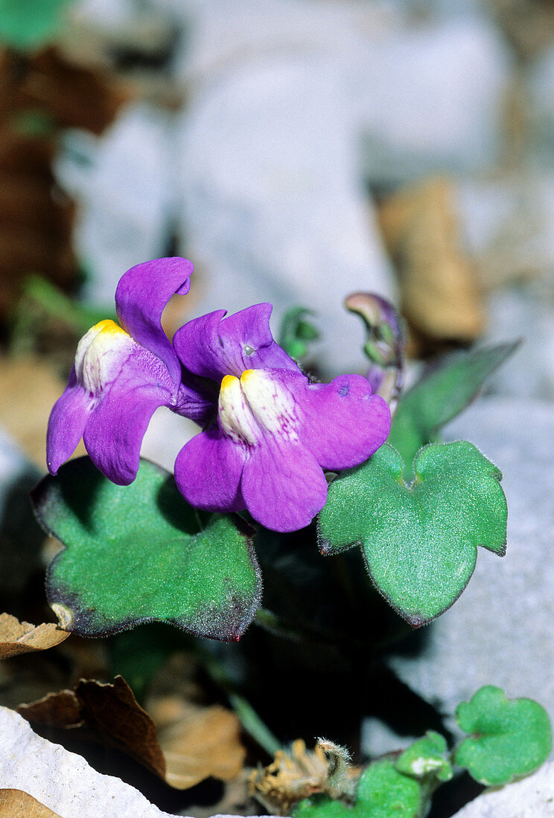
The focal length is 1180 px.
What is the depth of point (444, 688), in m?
0.098
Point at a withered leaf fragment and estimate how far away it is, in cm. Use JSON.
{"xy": [103, 718], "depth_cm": 9.1}
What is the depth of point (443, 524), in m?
0.083
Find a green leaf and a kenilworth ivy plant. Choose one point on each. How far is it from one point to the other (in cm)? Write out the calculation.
Green leaf: at (144, 555), depth: about 8.8 cm
Kenilworth ivy plant: at (255, 467), depth: about 8.1 cm
Gap in the image plane: about 1.1 cm
Depth gap = 8.8 - 8.1 = 0.7 cm
Straight-line distance = sqrt(gap in the image plane^2 + depth gap^2) = sqrt(1.1^2 + 0.7^2) = 1.3 cm
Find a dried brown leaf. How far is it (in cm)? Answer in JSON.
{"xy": [144, 735], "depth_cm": 8.9}
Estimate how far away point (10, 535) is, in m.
0.112
